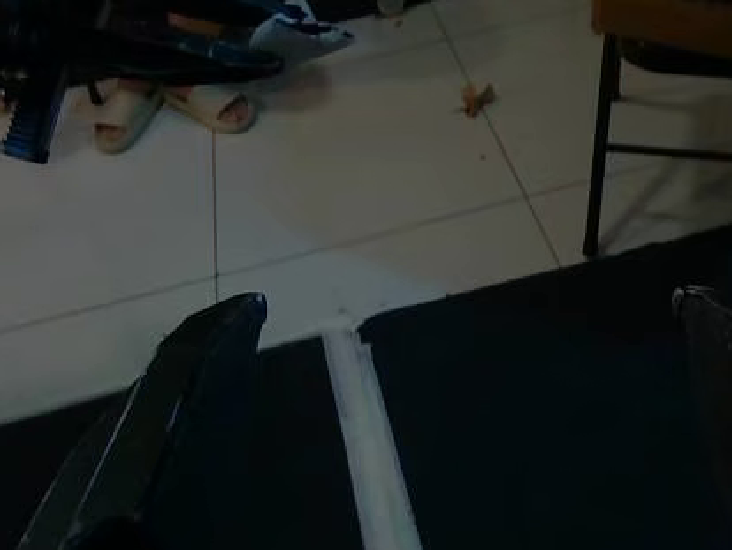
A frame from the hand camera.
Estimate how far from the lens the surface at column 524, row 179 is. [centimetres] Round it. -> 116 cm.
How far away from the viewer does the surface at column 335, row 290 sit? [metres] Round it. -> Depth: 1.09 m.
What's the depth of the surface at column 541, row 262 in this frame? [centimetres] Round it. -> Looks like 105 cm.
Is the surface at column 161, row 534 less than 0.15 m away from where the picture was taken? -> yes
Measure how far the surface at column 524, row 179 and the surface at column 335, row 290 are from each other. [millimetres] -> They're about 361 mm apart.
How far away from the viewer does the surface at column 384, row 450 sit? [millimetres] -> That's 919 mm.
